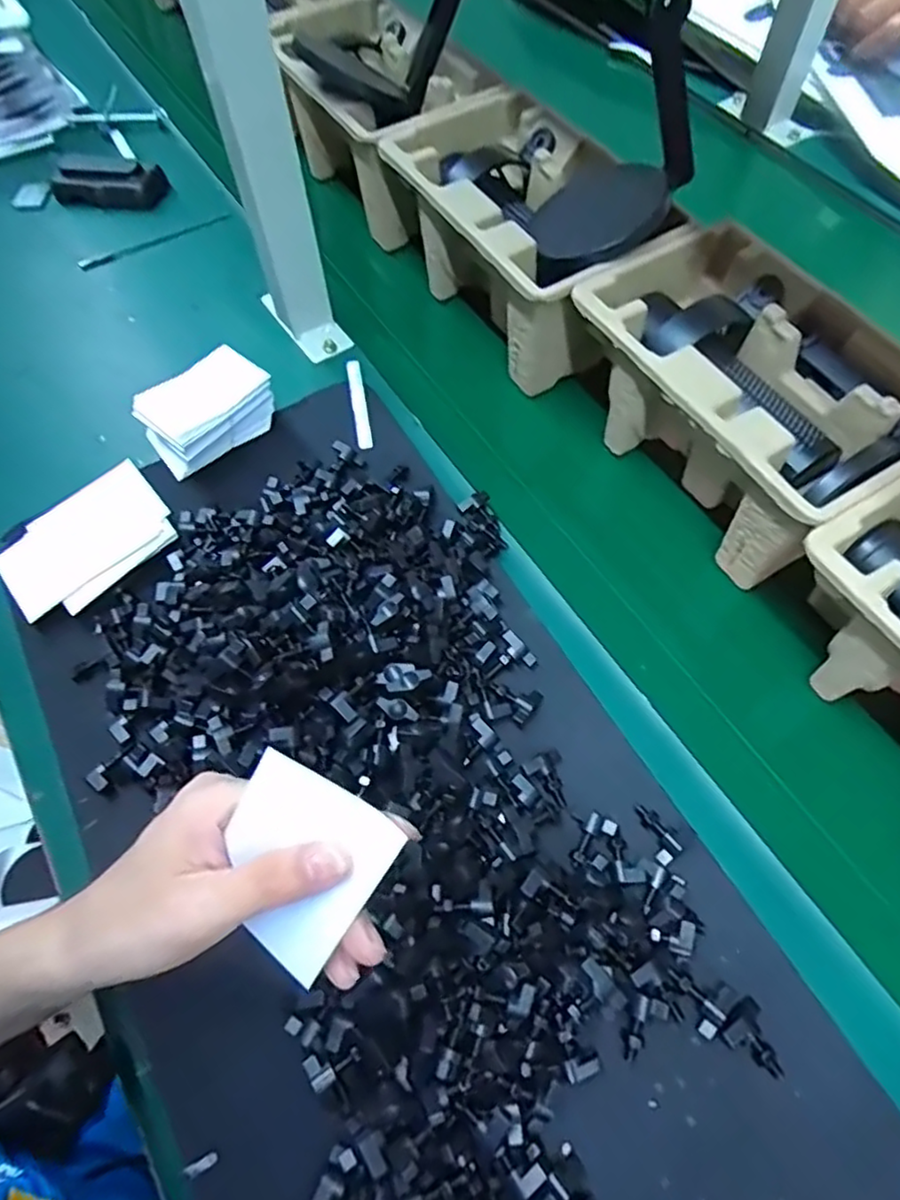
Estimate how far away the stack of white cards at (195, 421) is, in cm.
49.2
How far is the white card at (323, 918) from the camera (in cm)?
24.1
